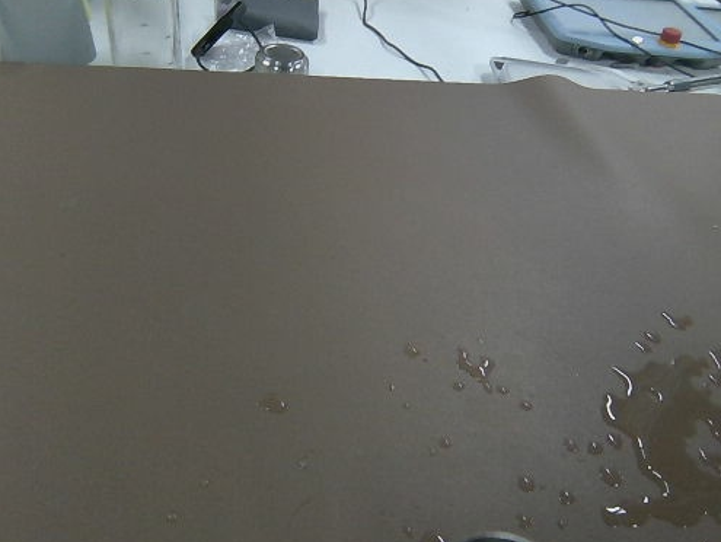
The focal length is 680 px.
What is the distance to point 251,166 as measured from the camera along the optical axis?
0.465 metres

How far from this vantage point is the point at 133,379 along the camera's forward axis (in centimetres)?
32.5

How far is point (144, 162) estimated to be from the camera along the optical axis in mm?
452

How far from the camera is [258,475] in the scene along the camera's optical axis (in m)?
0.297

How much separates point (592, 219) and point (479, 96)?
0.572 feet

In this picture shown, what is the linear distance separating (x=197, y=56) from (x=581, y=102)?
1.390 ft

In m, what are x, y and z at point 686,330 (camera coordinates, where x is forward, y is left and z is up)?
(0.406, -0.200, -0.036)

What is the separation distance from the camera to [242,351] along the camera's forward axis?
346 millimetres

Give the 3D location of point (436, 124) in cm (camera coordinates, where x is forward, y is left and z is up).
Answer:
(54.7, -6.1, 11.9)

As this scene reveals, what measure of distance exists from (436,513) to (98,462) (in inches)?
5.75

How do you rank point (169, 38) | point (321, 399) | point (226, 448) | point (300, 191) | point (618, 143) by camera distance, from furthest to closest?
point (169, 38)
point (618, 143)
point (300, 191)
point (321, 399)
point (226, 448)

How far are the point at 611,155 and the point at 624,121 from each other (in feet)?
0.226

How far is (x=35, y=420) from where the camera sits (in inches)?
11.91

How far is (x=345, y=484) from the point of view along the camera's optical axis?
29.9 centimetres

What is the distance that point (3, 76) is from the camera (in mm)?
506

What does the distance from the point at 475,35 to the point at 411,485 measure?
0.812 metres

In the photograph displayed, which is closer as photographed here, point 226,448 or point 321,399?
point 226,448

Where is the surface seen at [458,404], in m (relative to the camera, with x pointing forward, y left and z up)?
(0.340, -0.049, -0.067)

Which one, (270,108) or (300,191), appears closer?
(300,191)

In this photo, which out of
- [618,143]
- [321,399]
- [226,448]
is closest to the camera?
[226,448]

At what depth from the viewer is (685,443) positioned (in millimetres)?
340

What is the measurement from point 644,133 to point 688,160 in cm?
4.6

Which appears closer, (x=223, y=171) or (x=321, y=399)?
(x=321, y=399)
